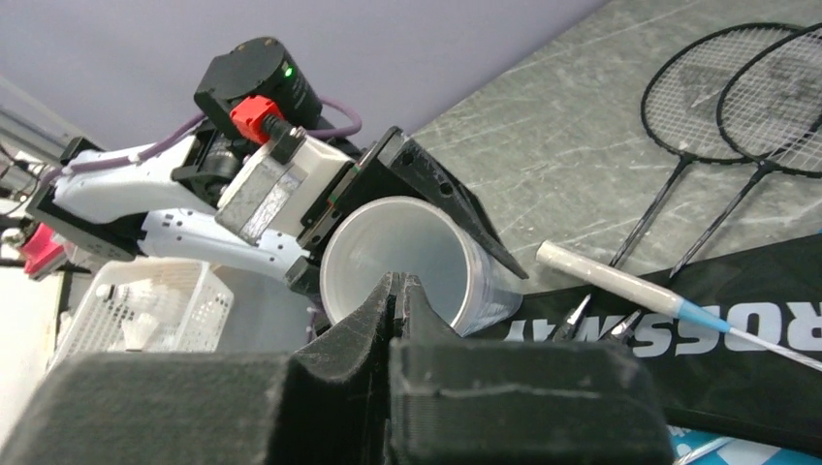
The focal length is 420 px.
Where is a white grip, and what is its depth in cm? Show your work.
Position in the image: (623, 285)
Edges: (538, 251), (678, 307)
Size in pixels = sqrt((678 - 538)**2 + (307 - 251)**2) = 151 px
Actual size ~ 15.8 cm
Depth = focal length * actual size / size in pixels = 420 * 15.8 / 151 = 43.9 cm
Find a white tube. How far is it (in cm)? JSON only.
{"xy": [397, 236], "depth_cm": 19.5}
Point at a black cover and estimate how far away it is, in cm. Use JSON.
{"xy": [738, 392], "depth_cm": 38.0}
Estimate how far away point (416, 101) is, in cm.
77.0
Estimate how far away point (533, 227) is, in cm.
58.5
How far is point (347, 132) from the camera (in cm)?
31.7
